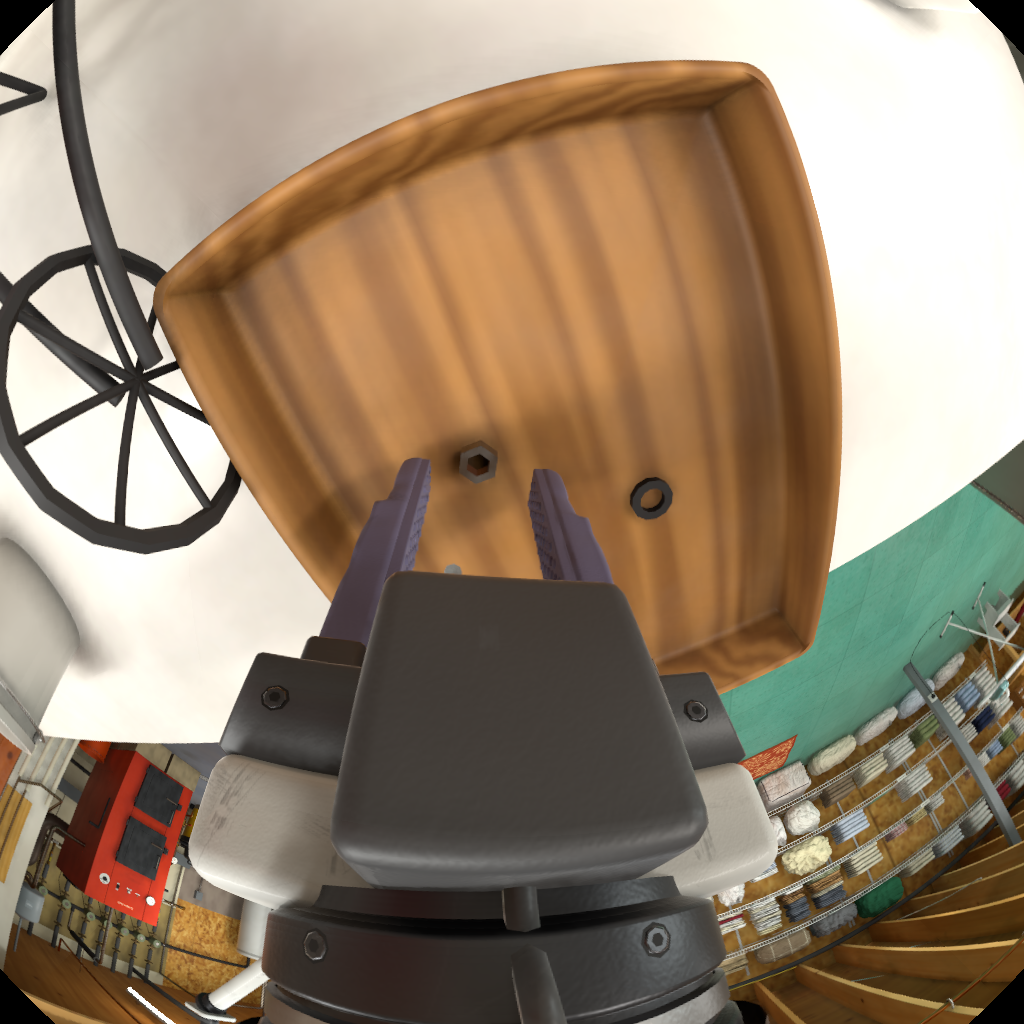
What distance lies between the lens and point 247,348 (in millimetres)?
143

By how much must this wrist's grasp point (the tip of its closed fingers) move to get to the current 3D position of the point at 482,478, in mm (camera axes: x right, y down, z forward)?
(0, -2, 10)

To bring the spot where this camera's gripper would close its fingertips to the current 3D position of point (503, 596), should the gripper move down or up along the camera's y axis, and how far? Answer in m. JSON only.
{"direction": "down", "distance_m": 0.022}

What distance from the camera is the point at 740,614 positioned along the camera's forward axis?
0.249m

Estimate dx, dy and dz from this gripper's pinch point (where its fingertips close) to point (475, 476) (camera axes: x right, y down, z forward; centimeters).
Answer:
(-0.3, -0.3, 1.0)

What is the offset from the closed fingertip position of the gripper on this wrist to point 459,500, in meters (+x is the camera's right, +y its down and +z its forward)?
(-0.012, 0.007, 0.023)

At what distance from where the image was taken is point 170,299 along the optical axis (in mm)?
98

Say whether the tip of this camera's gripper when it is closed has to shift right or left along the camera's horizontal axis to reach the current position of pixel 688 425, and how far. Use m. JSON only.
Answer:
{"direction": "right", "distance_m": 0.095}

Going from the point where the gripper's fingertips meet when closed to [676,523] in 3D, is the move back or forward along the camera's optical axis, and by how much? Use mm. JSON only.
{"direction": "forward", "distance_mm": 38}

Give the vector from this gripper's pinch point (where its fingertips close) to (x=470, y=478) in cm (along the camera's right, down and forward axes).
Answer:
(-0.5, -0.2, 1.0)

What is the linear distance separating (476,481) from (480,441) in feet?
0.057

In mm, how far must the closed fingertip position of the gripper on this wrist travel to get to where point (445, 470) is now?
23

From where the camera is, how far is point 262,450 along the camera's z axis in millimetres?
141

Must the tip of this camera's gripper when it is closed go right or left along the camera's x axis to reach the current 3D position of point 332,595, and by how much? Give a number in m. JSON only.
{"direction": "left", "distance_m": 0.063}

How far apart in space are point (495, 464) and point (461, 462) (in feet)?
0.048

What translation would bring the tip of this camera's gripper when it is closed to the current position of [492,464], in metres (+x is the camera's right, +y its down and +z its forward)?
(0.004, -0.008, 0.007)

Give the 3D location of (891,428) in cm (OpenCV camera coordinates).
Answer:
(25.7, -5.7, 19.3)

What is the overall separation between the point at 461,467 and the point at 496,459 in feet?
0.050

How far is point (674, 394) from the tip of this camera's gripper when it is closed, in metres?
0.095

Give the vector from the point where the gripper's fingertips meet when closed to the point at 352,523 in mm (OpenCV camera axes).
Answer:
(-65, 18, 24)
